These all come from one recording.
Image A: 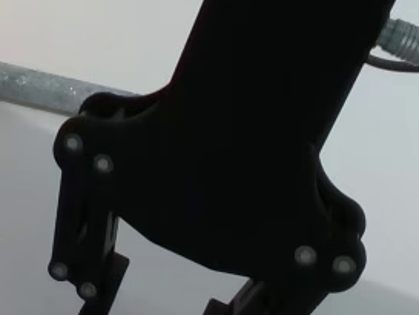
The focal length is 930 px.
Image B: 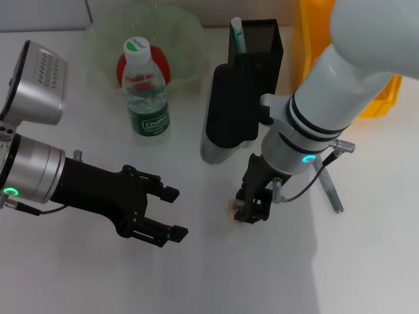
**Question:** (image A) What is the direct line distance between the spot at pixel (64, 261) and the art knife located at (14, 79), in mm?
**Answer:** 134 mm.

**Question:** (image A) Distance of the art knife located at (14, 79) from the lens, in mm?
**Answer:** 370 mm.

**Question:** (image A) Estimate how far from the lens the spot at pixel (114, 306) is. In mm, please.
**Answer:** 317 mm.

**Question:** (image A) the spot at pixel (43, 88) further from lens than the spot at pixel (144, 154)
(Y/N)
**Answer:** Y.

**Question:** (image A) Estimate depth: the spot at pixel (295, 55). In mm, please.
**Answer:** 215 mm.

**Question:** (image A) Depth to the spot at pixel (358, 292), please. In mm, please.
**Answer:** 365 mm.

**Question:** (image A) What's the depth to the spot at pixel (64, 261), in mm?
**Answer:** 257 mm.

